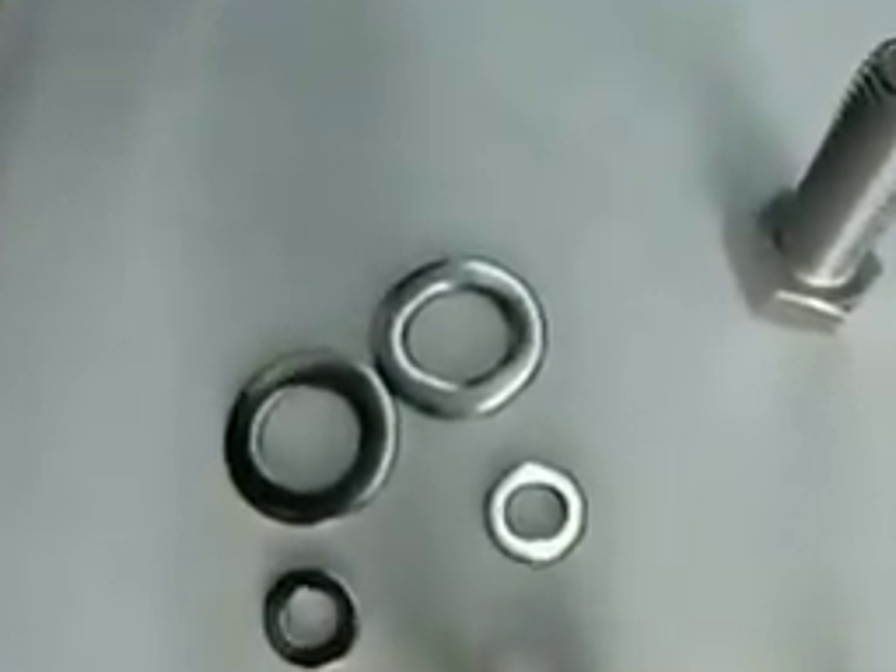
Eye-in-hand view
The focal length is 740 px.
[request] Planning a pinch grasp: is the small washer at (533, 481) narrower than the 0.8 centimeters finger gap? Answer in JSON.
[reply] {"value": false}
